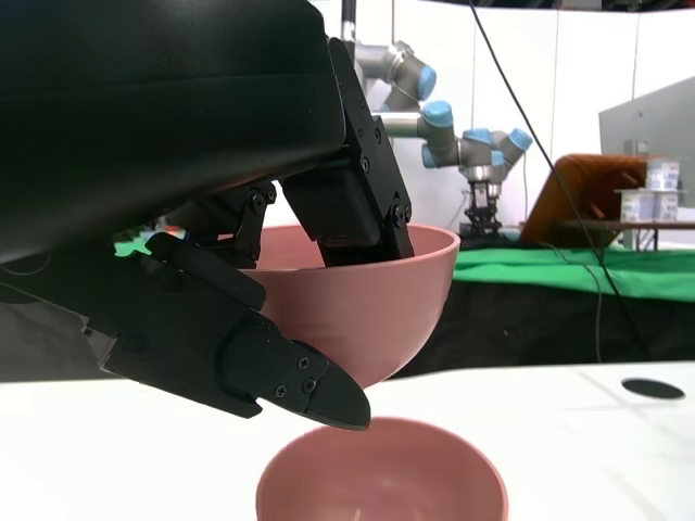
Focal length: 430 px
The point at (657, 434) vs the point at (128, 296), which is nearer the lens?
The point at (128, 296)

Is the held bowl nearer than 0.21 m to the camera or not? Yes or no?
Yes

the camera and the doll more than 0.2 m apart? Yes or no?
Not visible

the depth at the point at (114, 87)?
0.055 m

